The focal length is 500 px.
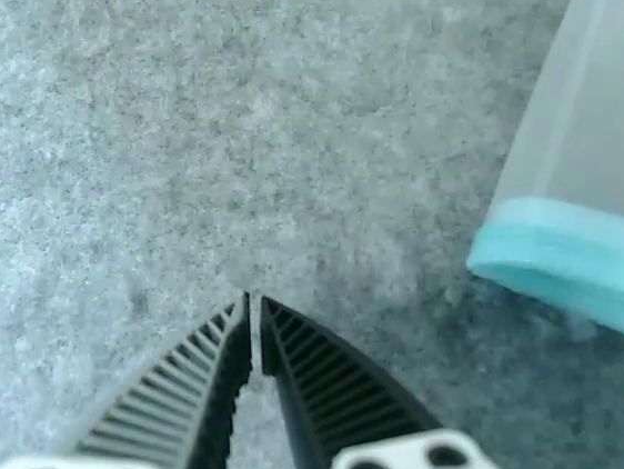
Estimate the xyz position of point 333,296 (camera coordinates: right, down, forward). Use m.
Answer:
(0.007, 0.020, 0.162)

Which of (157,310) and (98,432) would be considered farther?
(157,310)

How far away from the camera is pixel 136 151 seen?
0.187m

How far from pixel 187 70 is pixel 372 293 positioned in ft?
0.355

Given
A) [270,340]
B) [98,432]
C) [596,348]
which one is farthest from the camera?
[596,348]

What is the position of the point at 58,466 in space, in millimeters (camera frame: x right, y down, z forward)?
(-37, 34, 73)

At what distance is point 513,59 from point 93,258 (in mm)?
160

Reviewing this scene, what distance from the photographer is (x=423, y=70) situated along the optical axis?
167 mm

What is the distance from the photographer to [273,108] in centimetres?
17.7

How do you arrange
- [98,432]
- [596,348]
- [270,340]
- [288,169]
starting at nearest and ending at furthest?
[98,432] < [270,340] < [596,348] < [288,169]

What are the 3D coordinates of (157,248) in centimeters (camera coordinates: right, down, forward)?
(-5.6, 0.5, 17.9)

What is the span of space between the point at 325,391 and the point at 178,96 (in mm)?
134

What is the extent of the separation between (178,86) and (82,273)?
0.078m

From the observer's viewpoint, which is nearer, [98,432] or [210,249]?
[98,432]

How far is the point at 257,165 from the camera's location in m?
0.175

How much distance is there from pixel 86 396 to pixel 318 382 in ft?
0.381

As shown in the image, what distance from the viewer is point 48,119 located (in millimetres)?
198

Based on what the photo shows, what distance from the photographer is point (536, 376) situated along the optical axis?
145 mm

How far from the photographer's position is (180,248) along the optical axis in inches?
6.96

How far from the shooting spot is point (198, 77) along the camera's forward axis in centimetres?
18.6

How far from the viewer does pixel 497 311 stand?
150 mm

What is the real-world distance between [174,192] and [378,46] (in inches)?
3.47
